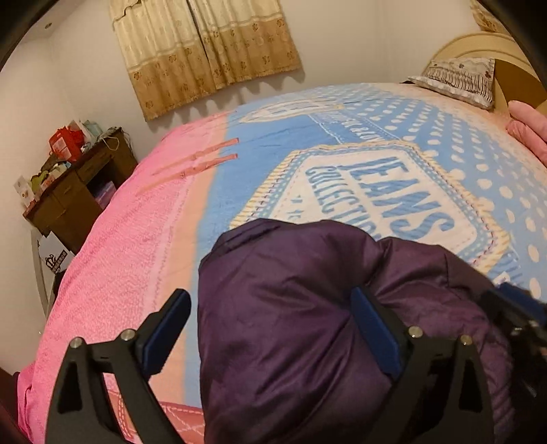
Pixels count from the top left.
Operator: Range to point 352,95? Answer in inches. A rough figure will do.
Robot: 26 in
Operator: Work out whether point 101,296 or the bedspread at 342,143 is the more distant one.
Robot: the bedspread at 342,143
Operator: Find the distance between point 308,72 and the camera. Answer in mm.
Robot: 1359 mm
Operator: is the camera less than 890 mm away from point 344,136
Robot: yes
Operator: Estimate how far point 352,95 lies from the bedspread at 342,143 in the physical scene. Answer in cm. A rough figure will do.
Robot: 52 cm
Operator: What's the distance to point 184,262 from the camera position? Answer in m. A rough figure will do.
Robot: 0.24 m
